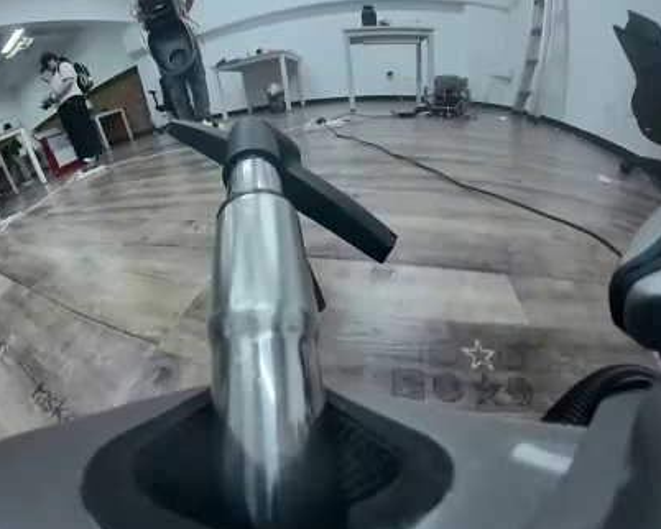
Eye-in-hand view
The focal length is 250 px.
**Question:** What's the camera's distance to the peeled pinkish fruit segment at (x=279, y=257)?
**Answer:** Not in this picture

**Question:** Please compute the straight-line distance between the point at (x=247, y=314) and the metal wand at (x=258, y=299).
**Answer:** 0.7 cm

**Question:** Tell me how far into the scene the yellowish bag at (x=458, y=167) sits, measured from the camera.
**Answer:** No yellowish bag in this image

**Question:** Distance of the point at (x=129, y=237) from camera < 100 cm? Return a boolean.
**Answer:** True

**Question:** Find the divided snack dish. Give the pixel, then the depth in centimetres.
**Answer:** Not in frame

